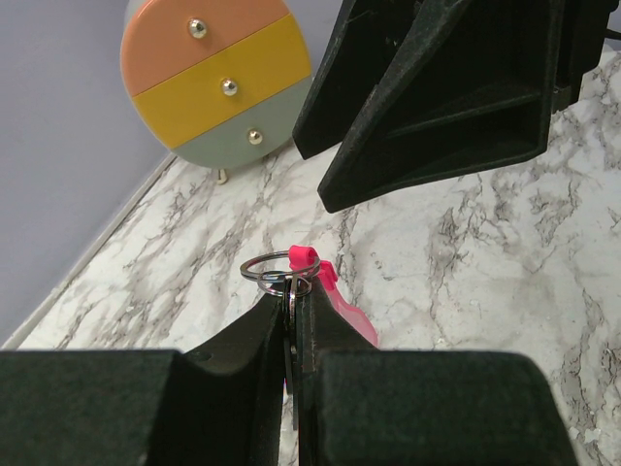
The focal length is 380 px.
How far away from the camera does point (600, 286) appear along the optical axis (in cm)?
31.5

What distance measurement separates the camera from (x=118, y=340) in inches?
17.91

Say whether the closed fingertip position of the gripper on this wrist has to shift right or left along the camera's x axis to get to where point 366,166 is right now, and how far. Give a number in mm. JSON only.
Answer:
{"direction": "right", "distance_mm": 26}

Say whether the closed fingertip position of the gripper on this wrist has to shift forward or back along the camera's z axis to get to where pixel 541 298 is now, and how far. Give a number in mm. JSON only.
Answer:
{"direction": "forward", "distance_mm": 176}

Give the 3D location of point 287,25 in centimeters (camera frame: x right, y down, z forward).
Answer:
(-3.3, -26.3, 46.8)

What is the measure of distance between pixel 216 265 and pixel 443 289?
0.274 m

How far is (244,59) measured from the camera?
470 millimetres

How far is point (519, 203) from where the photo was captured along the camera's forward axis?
39.2cm

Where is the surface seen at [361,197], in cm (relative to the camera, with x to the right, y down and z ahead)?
(1.8, -1.5, 14.5)

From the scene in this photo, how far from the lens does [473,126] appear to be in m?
0.137

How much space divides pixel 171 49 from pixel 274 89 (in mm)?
134

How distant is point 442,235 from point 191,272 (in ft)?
1.014

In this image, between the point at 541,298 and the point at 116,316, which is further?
the point at 116,316

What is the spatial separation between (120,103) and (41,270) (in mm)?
295

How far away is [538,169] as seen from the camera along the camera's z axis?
41.2 cm

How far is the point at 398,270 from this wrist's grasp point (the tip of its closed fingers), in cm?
25.8

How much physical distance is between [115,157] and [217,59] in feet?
0.963

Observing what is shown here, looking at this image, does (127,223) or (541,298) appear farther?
(127,223)

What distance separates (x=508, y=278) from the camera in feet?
1.136

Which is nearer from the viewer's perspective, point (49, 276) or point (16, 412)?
point (16, 412)

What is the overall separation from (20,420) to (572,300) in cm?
37.5

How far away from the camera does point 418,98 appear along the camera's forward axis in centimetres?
12.2

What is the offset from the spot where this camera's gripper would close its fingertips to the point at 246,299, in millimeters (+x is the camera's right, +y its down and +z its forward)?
(-69, 51, 281)

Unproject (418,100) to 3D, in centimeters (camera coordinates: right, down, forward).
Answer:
(3.4, -4.5, 12.3)

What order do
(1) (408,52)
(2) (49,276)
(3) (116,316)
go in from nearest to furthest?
(1) (408,52) → (3) (116,316) → (2) (49,276)

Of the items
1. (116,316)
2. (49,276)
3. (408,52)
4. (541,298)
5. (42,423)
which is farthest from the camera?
(49,276)

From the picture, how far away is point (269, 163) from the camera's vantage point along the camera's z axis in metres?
0.583
